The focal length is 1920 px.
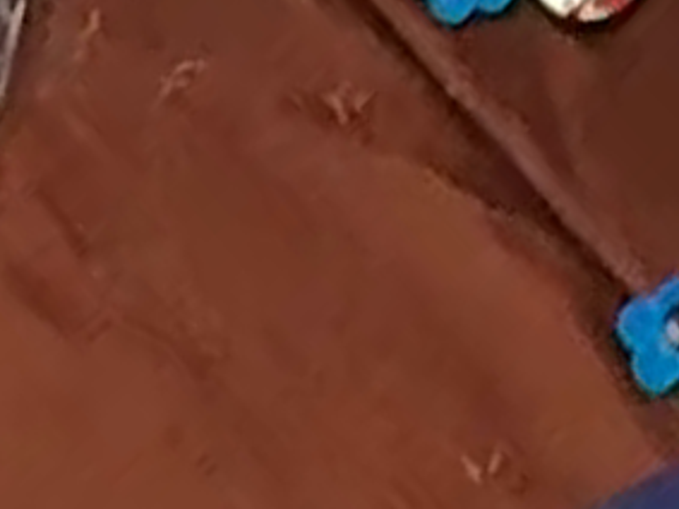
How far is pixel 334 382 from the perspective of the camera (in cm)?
41.9

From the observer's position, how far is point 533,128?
17.35 inches

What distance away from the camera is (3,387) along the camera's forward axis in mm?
427

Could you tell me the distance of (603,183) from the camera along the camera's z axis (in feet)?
1.419

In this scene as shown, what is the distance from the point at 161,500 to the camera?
16.28 inches

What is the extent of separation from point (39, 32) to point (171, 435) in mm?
109

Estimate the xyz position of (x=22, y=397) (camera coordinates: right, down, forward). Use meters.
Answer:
(-0.071, 0.032, 0.426)

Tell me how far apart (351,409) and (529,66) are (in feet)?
0.303

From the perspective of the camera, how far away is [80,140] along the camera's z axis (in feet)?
1.474

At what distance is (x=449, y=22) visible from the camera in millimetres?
453

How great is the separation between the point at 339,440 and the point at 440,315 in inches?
1.40

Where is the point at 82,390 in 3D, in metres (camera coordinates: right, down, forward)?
(-0.057, 0.030, 0.425)

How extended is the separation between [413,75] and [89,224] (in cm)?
8.3

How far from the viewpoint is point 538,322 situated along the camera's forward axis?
1.376 ft

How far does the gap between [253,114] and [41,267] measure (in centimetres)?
6.1

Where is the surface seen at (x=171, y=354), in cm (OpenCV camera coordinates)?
(-3.7, 2.2, 42.5)

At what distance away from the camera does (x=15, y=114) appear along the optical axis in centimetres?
45.3
